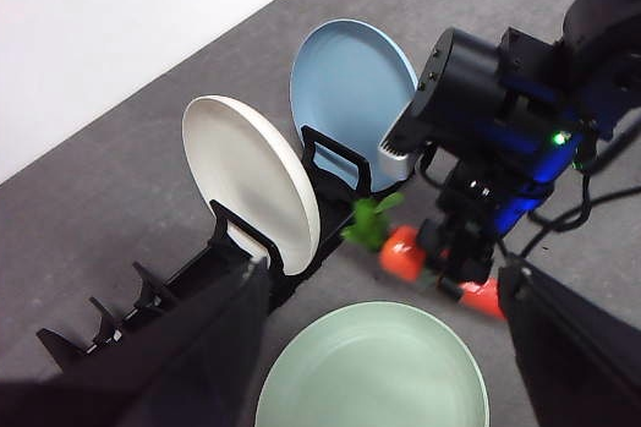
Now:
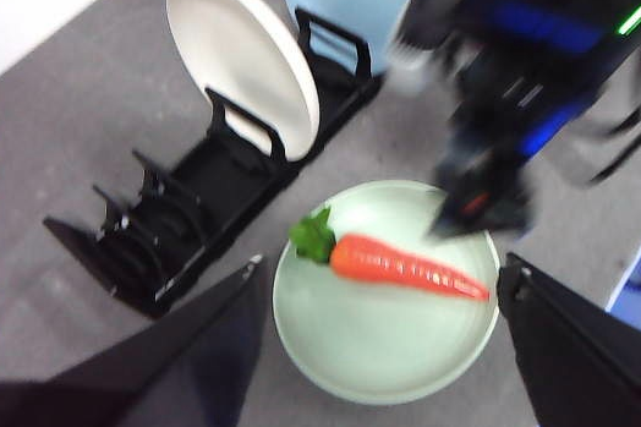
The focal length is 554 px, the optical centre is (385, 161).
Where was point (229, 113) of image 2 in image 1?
[231, 226]
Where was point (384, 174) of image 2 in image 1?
[380, 294]
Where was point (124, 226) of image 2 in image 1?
[116, 339]
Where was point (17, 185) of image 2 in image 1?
[13, 291]
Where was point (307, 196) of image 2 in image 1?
[302, 314]
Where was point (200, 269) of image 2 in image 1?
hidden
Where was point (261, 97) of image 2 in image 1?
[263, 212]
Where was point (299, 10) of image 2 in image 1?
[305, 127]
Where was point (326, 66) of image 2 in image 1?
[327, 181]
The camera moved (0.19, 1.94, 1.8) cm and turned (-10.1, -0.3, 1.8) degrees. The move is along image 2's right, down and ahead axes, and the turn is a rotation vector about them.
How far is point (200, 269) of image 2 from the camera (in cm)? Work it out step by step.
Same point in image 1: hidden, so can't triangulate
Estimated depth ≈ 53.9 cm
